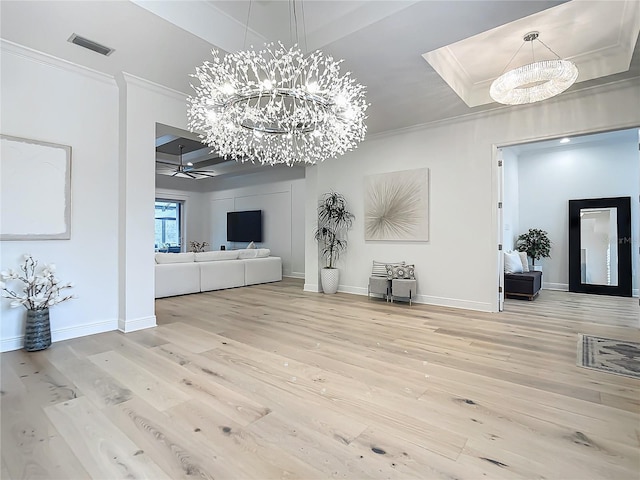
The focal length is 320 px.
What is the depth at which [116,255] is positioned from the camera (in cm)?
385

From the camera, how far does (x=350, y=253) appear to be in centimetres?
630

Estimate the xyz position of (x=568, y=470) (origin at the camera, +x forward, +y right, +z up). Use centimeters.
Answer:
(150, 117, -109)

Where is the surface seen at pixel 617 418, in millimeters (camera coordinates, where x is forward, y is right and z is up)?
(1944, 1814, -1088)

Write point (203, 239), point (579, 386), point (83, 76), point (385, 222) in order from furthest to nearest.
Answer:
point (203, 239)
point (385, 222)
point (83, 76)
point (579, 386)

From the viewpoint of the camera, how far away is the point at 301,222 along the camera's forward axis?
860 cm

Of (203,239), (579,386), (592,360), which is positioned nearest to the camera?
(579,386)

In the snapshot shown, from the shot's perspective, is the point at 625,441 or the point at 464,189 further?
the point at 464,189

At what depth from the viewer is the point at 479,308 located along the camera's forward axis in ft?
15.8

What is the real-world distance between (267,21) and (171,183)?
8.68 metres

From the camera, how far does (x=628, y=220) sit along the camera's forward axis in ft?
20.4

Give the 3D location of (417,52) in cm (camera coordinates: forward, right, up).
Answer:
(318, 97, 187)

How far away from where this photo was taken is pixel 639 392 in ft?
7.49

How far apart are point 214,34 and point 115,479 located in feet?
11.5

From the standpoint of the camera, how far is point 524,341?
134 inches

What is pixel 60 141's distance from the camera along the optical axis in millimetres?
3434

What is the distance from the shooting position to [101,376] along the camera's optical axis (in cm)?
250

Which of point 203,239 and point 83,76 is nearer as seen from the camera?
point 83,76

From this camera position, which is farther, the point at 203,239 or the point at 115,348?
the point at 203,239

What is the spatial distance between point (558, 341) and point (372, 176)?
372cm

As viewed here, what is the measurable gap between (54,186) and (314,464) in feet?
12.2

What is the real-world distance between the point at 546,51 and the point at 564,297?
15.1 ft

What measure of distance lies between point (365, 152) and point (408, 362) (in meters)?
4.20
